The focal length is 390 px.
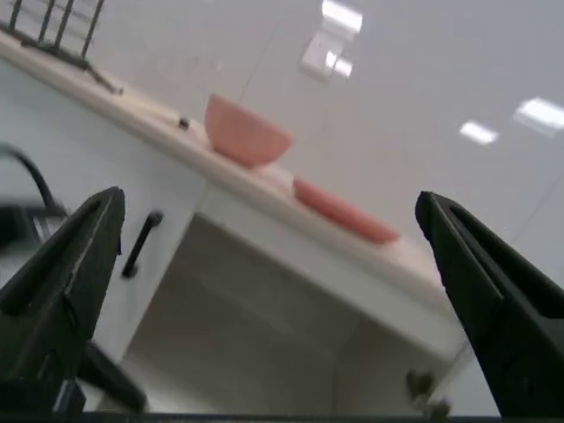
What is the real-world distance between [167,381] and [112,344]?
0.503ft

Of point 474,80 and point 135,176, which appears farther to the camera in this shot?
point 474,80

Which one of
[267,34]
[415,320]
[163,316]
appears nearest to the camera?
[415,320]

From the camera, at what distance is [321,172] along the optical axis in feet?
3.412

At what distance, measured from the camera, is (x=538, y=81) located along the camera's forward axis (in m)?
0.962

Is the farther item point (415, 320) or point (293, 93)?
point (293, 93)

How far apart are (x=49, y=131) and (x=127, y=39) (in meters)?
0.714

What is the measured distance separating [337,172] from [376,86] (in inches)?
9.32

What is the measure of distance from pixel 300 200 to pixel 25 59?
16.38 inches

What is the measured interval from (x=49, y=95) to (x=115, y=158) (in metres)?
0.129

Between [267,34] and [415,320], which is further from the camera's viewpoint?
[267,34]

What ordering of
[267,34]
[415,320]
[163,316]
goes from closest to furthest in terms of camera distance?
[415,320]
[163,316]
[267,34]

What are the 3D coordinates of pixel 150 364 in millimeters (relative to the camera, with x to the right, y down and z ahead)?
(-225, 262, 637)

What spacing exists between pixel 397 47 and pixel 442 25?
4.40 inches

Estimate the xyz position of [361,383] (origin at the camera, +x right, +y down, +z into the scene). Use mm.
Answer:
(148, 329, 751)

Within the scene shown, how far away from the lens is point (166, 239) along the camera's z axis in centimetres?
49.4

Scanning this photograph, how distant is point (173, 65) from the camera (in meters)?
1.069

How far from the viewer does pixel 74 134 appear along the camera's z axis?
1.625ft

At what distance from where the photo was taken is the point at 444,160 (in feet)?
3.285

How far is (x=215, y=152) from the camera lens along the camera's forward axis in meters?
0.559

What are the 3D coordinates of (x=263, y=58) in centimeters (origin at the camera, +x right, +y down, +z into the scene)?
(-5.3, -41.4, 103.6)

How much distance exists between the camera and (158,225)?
1.599 ft

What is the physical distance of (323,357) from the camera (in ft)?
3.231
